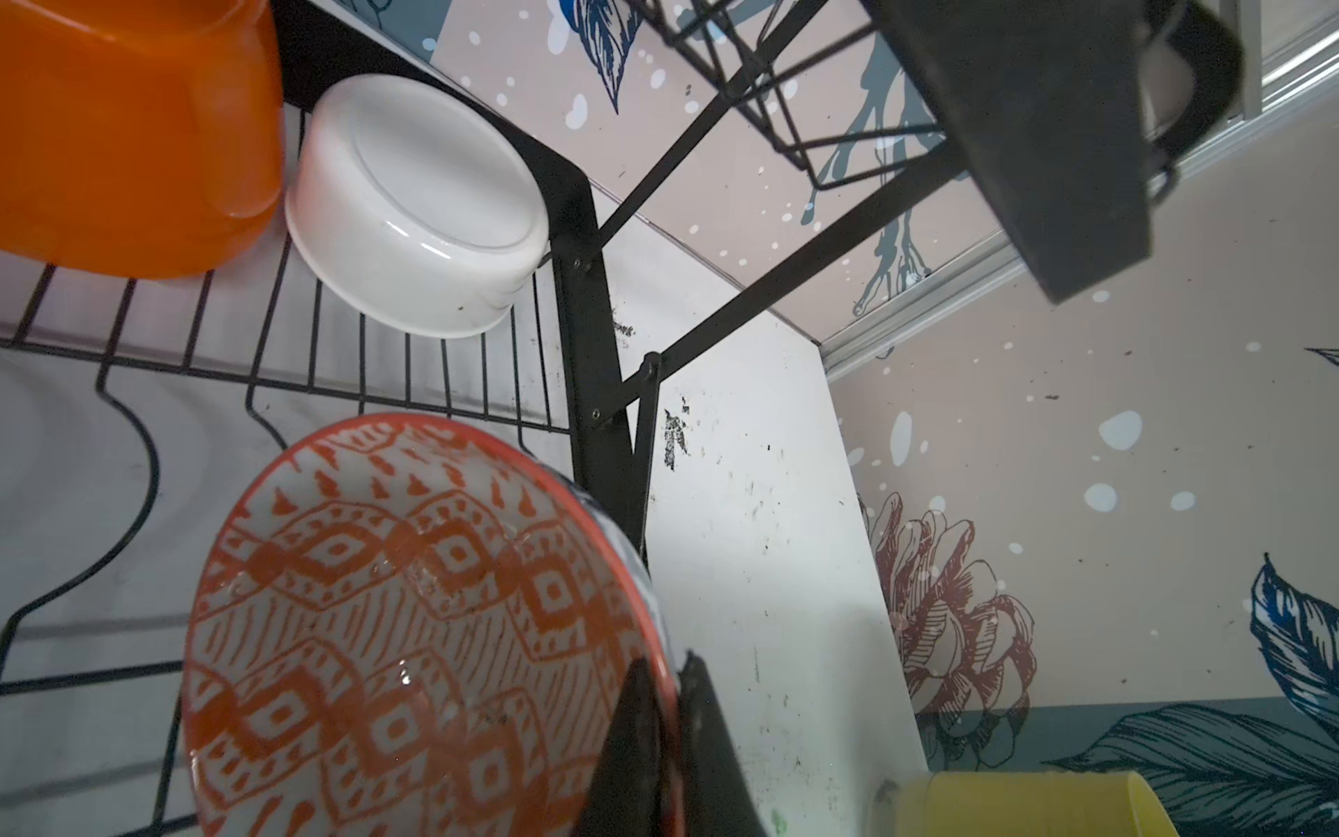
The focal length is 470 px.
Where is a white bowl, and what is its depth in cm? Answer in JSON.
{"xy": [415, 213], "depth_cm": 19.0}
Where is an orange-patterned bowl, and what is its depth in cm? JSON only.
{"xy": [425, 617], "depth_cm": 13.7}
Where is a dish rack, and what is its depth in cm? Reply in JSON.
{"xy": [978, 141], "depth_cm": 7.0}
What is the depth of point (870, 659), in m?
0.42
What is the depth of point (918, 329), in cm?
61.9
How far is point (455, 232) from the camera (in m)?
0.20
